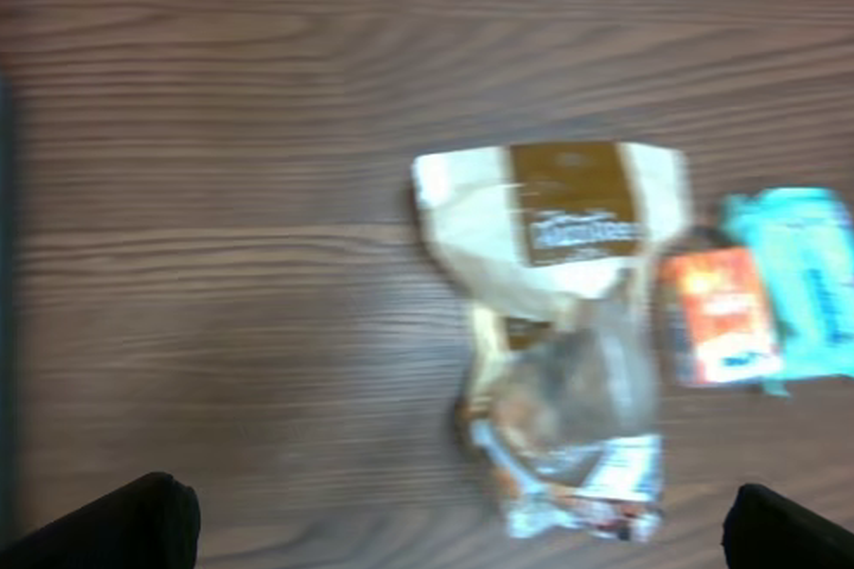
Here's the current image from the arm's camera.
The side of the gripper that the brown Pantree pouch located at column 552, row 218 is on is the right.
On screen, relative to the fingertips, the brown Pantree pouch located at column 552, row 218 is higher.
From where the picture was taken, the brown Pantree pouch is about 0.277 m away.
